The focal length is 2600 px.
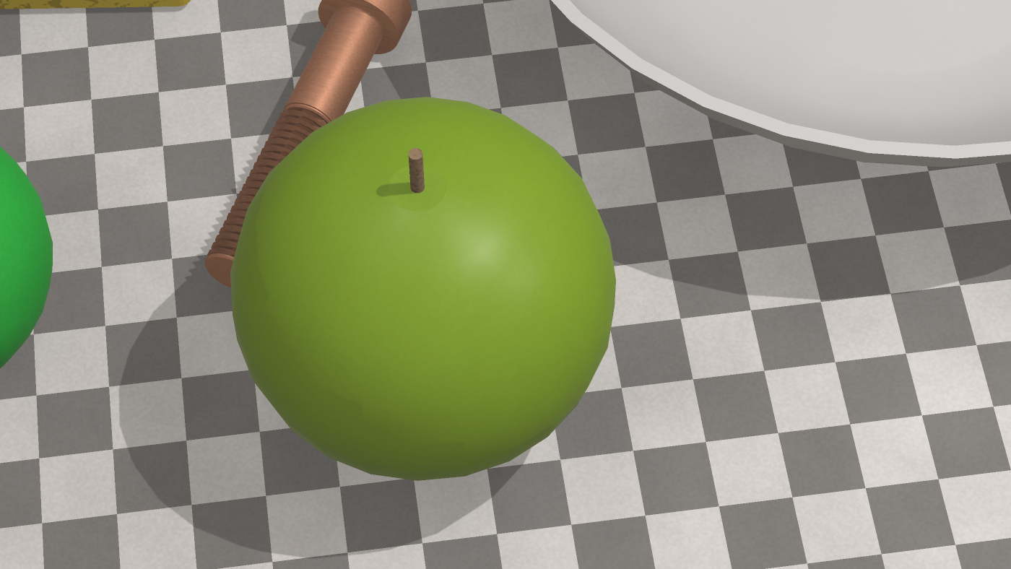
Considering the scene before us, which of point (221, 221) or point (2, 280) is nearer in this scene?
point (2, 280)

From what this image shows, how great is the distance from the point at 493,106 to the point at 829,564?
0.415 ft

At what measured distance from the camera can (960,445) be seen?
508mm

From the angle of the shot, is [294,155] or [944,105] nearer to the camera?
[294,155]

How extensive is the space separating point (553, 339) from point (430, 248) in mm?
28

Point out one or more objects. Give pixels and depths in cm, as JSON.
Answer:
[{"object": "bolt", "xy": [315, 99], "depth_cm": 53.6}]

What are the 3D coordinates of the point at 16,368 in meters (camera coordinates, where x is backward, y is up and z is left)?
(-0.519, -0.017, 0.098)

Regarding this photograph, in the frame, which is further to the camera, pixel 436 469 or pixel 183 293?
pixel 183 293

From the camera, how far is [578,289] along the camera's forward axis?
0.468 metres

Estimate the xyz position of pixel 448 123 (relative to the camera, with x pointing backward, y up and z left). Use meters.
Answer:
(-0.473, 0.029, 0.010)

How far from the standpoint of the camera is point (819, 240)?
1.754 ft

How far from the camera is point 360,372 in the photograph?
0.458 meters

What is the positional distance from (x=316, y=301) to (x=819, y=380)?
113 mm

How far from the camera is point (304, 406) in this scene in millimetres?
469

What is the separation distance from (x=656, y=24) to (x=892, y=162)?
74 millimetres

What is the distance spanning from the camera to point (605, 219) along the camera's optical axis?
0.538 meters

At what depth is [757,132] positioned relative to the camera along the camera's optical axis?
50.0cm

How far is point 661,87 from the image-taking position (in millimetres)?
503
